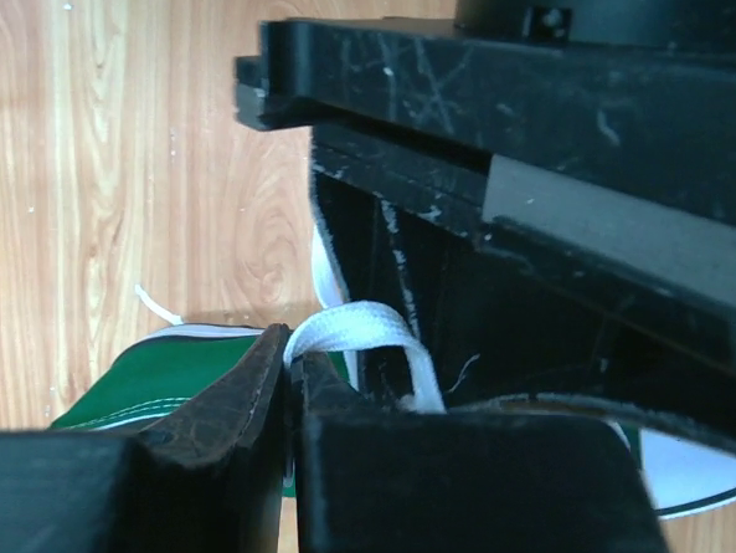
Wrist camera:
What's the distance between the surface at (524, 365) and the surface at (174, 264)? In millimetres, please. ~189 mm
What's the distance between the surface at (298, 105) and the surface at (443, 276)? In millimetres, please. ~43 mm
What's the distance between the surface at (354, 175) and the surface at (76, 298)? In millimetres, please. ~215 mm
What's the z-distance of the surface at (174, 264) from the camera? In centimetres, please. ~24.1 cm
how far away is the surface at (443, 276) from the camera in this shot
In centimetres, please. ~10.5 cm
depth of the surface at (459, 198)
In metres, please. ~0.075 m
